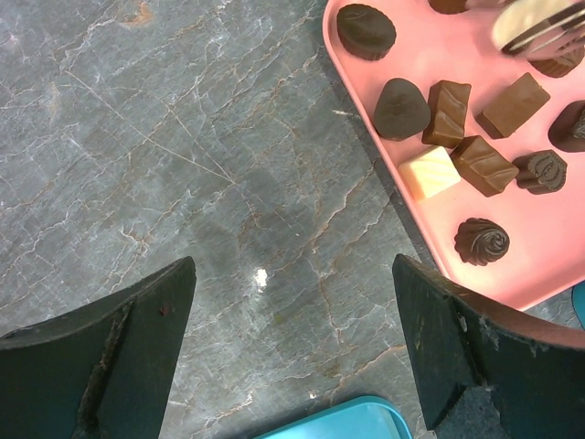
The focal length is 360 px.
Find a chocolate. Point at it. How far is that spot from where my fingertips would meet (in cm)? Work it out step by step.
Where the fingertips would meet: pixel (294, 265), depth ≈ 14.9 cm
Chocolate: pixel (448, 96), depth ≈ 20.4 cm
Forward = object depth − fingertip depth = 20.4 − 14.9 = 5.5 cm
Right of the fingertips ≈ 8.8 cm
Down from the fingertips ≈ -9.0 cm
Total distance = √(forward² + right² + down²) = √(5.5² + 8.8² + (-9.0)²) = 13.7 cm
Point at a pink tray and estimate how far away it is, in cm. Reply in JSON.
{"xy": [437, 46], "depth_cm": 21.8}
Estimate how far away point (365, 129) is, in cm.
22.1
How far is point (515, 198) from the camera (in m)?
0.218
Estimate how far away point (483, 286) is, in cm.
21.9
